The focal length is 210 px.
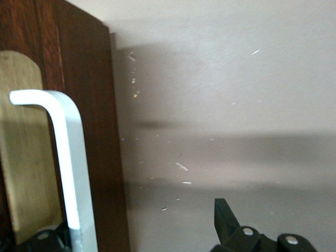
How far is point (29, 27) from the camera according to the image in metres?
0.158

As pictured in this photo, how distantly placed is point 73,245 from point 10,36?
0.529 ft

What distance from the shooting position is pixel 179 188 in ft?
0.839

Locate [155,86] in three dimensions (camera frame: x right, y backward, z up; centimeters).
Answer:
(-1.5, -24.5, 4.7)

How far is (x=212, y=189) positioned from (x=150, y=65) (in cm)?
16.6

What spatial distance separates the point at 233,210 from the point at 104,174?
0.512ft

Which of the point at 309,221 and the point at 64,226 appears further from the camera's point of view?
the point at 309,221

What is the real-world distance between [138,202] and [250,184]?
14.7cm

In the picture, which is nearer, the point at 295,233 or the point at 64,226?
the point at 64,226

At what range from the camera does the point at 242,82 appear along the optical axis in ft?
0.708

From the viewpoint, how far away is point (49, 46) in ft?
0.525

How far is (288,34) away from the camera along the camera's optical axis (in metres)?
0.197

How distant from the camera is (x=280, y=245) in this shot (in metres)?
0.092

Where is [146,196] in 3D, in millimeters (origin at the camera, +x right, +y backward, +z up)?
(-28, -271, -94)

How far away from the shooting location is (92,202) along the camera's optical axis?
205 millimetres

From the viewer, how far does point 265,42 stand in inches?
8.03

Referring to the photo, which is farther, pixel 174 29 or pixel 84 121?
pixel 174 29
